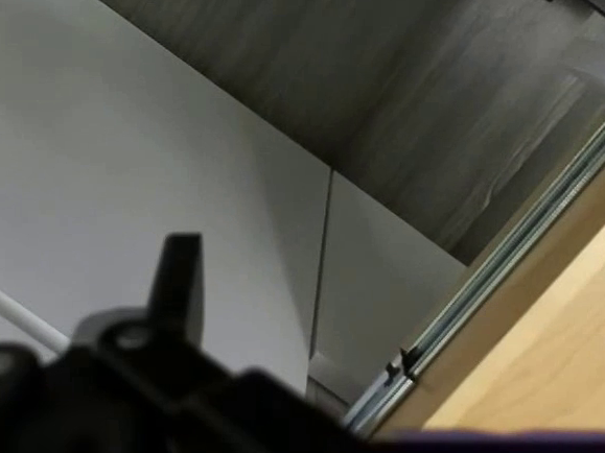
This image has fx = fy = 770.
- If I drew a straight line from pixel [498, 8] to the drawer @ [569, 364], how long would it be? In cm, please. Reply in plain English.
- The straight-line distance between pixel [498, 8] and the drawer @ [569, 364] is 70.5 cm.
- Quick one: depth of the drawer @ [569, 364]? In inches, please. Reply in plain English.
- The depth of the drawer @ [569, 364] is 18.6 in.
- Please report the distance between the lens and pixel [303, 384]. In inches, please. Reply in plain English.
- The range from the camera to pixel [303, 384] is 20.0 in.
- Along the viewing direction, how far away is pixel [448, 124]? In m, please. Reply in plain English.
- Seen from the camera, pixel [448, 124] lies at a depth of 1.104 m.
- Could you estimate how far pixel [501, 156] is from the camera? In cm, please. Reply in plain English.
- Seen from the camera, pixel [501, 156] lies at a depth of 111.7 cm.
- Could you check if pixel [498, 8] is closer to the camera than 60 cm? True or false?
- False.
